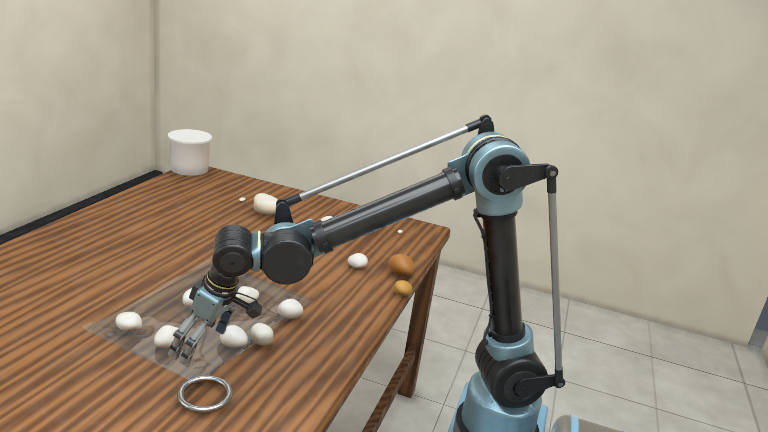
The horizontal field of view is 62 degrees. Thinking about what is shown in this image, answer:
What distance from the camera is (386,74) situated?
347.1cm

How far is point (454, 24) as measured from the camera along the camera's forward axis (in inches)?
128.71

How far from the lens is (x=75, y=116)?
3.412m

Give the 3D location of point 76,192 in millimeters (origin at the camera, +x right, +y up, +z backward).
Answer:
(-1696, 130, -3557)

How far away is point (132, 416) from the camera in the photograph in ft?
4.209

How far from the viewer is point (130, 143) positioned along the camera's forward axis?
12.760 ft

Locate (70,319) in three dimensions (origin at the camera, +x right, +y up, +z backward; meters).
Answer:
(-0.753, -0.249, -1.549)

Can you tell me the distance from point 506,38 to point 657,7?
69.6 centimetres

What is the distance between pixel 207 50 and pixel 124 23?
46.2 centimetres

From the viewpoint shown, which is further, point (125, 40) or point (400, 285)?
point (125, 40)

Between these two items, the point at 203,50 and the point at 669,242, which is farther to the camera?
the point at 203,50

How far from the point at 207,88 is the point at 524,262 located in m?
2.117

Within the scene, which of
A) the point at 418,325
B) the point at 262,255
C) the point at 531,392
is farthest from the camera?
the point at 418,325

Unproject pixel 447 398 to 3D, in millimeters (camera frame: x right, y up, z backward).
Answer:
(259, -745, -2634)

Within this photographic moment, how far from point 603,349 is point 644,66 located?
4.491 feet

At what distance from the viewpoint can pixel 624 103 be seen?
3.135 m

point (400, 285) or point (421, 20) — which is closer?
point (400, 285)

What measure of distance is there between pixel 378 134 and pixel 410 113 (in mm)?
226

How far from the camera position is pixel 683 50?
2.977 m

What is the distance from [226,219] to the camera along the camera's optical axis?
7.154 ft

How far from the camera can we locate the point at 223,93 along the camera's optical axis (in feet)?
12.574

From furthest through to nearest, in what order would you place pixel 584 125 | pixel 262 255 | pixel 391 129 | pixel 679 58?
pixel 391 129, pixel 584 125, pixel 679 58, pixel 262 255

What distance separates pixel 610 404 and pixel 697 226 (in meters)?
1.071
